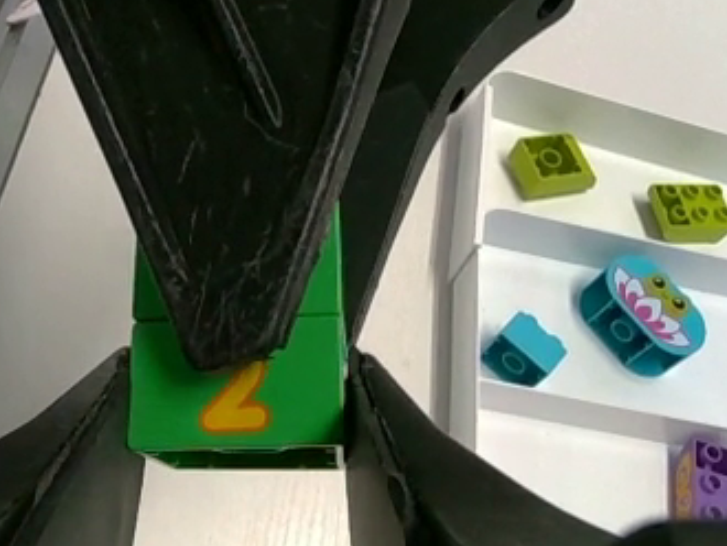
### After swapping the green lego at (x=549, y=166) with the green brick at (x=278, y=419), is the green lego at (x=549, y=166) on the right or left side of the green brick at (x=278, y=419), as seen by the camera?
left

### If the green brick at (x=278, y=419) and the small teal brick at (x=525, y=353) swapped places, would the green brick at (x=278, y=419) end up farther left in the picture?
no

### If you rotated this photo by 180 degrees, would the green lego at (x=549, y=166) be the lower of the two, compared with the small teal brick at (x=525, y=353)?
yes

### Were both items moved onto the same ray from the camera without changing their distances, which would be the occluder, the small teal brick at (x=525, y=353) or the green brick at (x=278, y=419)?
the green brick

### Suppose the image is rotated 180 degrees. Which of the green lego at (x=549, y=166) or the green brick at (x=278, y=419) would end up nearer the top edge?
the green brick

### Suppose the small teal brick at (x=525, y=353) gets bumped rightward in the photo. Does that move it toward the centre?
no

